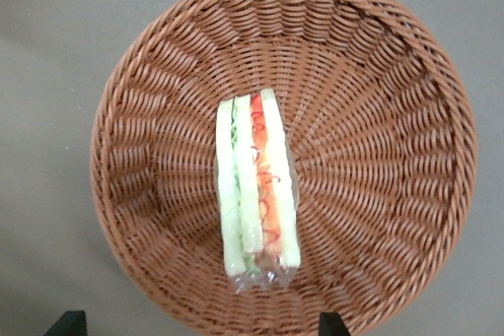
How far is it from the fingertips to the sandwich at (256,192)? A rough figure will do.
11 cm.
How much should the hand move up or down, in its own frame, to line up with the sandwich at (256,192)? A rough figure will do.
Up: 4 cm.
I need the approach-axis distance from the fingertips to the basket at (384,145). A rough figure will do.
18 cm.
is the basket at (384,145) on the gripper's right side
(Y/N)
Y.
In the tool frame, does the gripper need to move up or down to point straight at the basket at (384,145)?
Up.
